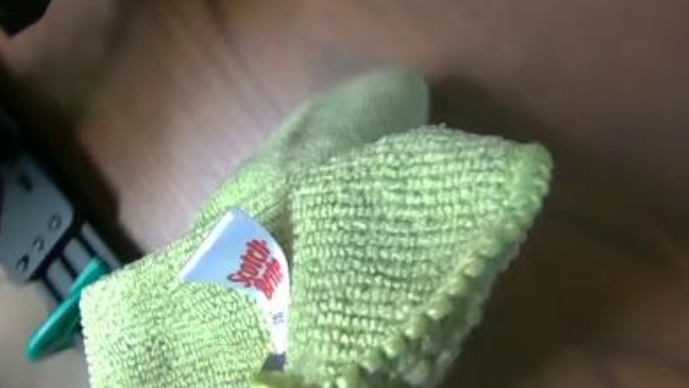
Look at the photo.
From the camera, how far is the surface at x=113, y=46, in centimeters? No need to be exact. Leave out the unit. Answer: 36
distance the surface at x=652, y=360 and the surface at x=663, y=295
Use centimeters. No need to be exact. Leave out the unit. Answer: 3
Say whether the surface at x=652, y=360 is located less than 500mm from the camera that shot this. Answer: Yes.
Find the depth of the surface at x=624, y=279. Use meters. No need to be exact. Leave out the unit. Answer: 0.28
